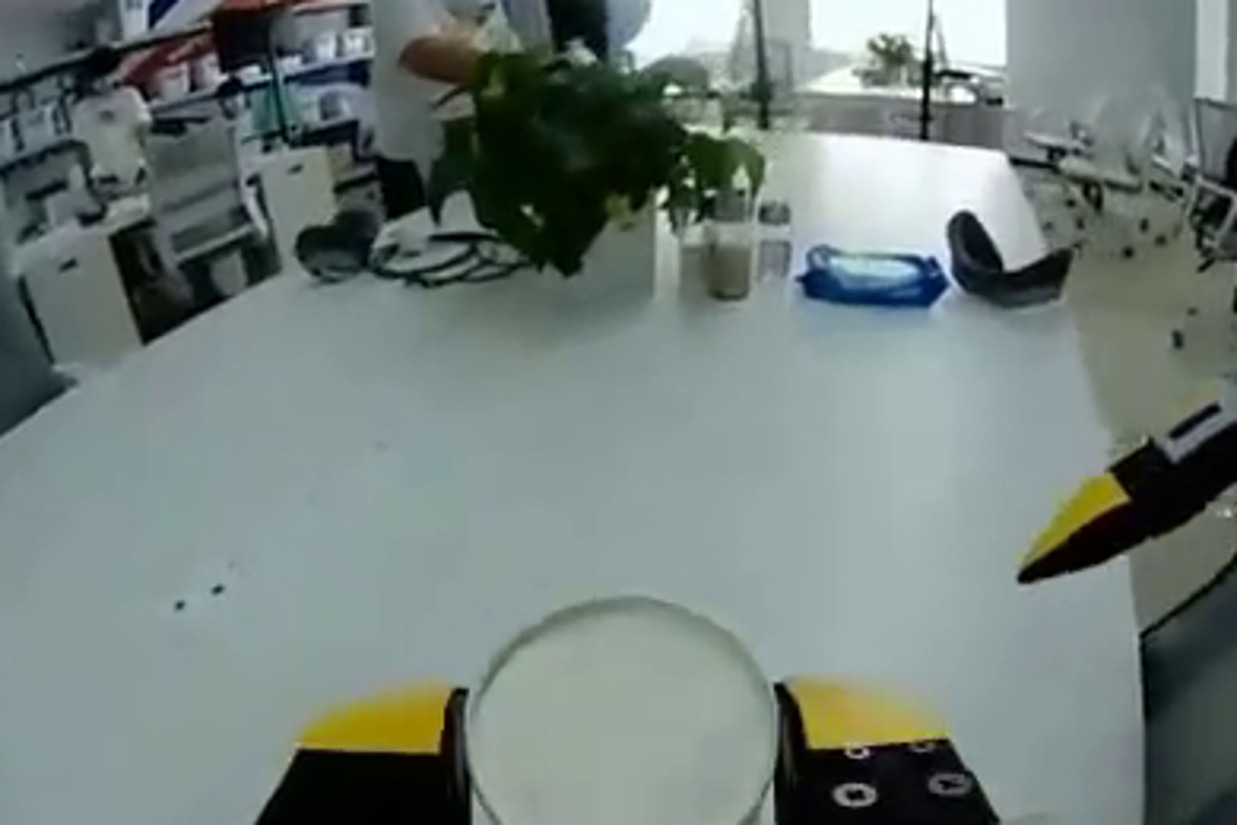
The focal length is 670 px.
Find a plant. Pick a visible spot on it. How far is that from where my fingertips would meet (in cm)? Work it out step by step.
Where the fingertips would meet: pixel (600, 630), depth: about 12.4 cm
Plant: pixel (572, 150), depth: about 66.6 cm
Forward = object depth - fingertip depth = 66.6 - 12.4 = 54.2 cm
Right of the fingertips: about -4.0 cm
Down from the fingertips: about -27.8 cm
Straight-line distance = sqrt(forward^2 + right^2 + down^2) = sqrt(54.2^2 + (-4.0)^2 + (-27.8)^2) = 61.0 cm
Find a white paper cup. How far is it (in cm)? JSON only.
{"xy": [620, 725], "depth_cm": 9.5}
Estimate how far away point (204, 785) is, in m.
0.27
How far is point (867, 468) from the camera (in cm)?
49.0
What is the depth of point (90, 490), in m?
0.53
